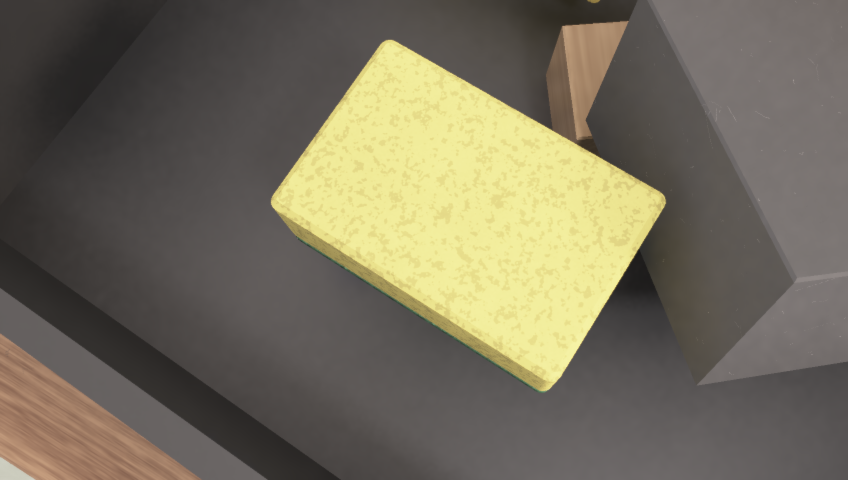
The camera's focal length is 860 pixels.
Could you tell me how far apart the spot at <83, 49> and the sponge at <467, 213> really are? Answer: It's about 18.7 centimeters.
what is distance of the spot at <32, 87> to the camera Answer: Close to 31.8 centimeters.
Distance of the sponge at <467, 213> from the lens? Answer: 23.3 centimeters from the camera.
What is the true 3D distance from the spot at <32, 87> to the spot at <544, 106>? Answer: I get 19.8 centimeters.
